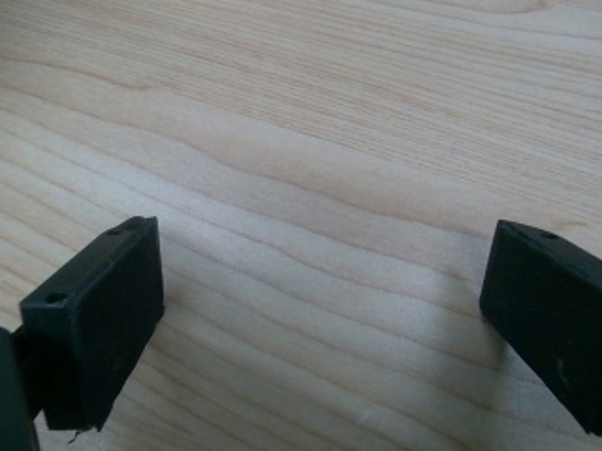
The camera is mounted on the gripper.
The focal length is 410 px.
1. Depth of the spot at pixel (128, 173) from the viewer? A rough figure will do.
5 in.
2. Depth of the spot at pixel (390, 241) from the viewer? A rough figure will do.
4 in.
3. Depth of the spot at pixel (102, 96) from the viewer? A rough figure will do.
5 in.
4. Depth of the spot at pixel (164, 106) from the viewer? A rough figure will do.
5 in.
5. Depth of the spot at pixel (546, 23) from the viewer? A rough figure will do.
6 in.
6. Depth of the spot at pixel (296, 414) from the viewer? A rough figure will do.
4 in.
